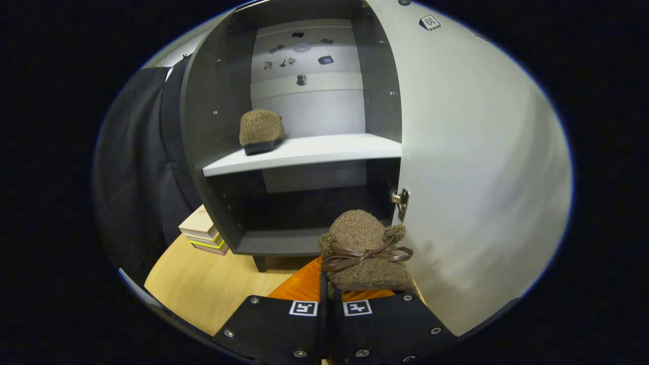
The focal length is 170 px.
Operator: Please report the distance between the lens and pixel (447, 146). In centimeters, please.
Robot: 13.1 centimeters
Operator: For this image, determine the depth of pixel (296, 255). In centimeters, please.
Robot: 27.3 centimeters
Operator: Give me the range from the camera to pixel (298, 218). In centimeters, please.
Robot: 36.9 centimeters
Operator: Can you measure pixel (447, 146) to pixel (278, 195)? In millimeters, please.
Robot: 452 millimeters
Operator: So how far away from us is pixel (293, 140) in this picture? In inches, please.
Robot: 15.9 inches
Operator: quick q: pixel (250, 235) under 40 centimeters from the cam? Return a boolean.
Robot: true
